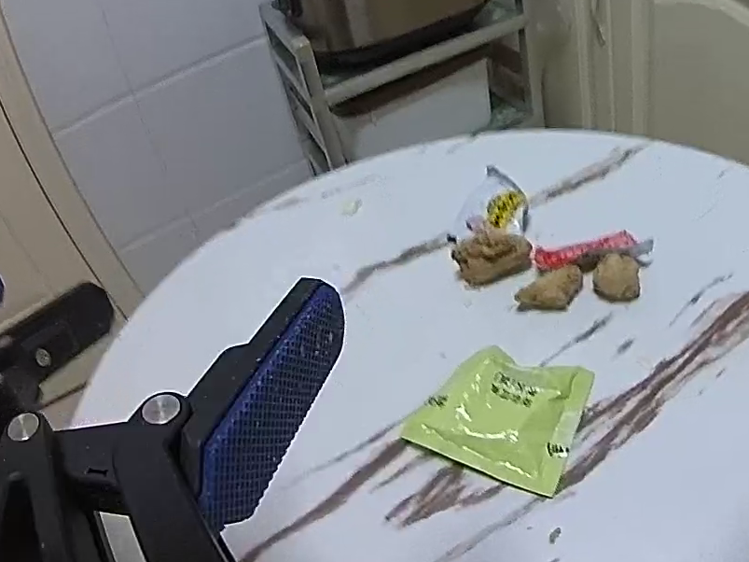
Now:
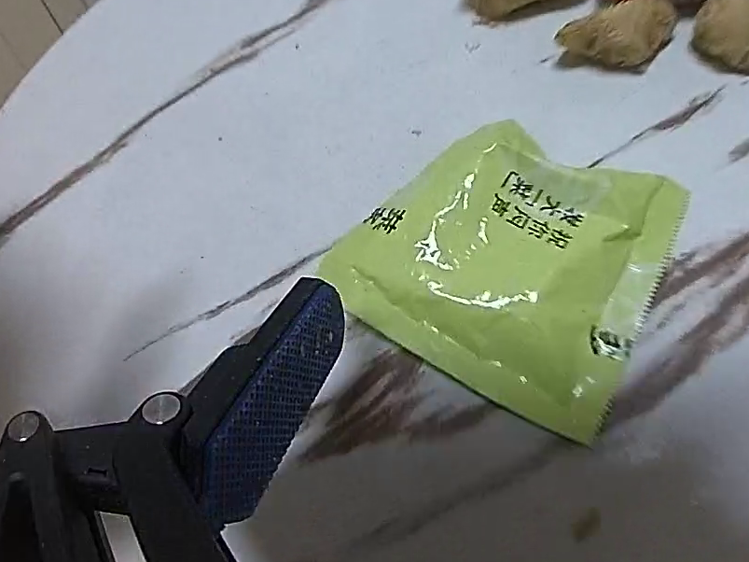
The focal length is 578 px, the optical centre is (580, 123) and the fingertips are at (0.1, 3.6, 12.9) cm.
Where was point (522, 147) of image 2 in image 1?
[503, 359]
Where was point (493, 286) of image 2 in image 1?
[496, 427]
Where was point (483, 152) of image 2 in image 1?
[483, 363]
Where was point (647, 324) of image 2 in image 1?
[576, 439]
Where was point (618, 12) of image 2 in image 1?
[547, 279]
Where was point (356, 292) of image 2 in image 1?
[426, 437]
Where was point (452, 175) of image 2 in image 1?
[468, 376]
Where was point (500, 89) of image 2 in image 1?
[486, 328]
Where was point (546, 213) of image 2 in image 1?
[518, 390]
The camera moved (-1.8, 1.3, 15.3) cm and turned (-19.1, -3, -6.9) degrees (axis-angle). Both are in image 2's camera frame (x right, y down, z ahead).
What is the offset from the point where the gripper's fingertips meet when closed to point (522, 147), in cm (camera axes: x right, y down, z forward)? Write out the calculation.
Match in image 1: (503, 359)
Lens distortion: too large to triangulate
Estimated depth ≈ 16.9 cm
Right of the camera = (x − centre x) × depth / focal length = (522 − 580) × 16.9 / 578 = -1.7 cm
Down from the camera = (y − centre y) × depth / focal length = (147 − 123) × 16.9 / 578 = 0.7 cm
From the fingertips = (right, down, depth) − fingertips = (-1.7, 0.7, 16.9) − (0.1, 3.6, 12.9) = (-1.8, -2.9, 4.0) cm
Between the fingers? no
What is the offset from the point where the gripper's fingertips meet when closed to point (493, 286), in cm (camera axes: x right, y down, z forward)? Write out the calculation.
Match in image 1: (496, 427)
Lens distortion: too large to triangulate
Estimated depth ≈ 14.0 cm
Right of the camera ≈ -2.2 cm
Down from the camera ≈ 4.1 cm
From the fingertips = (right, down, depth) − fingertips = (-2.2, 4.1, 14.0) − (0.1, 3.6, 12.9) = (-2.3, 0.5, 1.1) cm
Between the fingers? maybe
